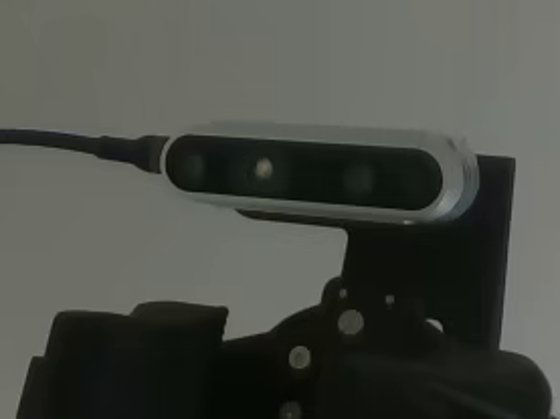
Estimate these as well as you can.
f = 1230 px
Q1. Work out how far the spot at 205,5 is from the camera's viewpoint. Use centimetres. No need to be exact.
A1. 74 cm

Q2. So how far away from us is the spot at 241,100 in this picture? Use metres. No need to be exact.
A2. 0.75 m

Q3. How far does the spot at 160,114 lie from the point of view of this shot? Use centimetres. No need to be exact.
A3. 75 cm

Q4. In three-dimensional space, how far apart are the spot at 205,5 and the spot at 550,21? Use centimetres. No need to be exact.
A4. 21 cm

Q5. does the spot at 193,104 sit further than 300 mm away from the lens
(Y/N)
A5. Y

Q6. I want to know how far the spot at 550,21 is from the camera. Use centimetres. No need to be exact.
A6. 75 cm

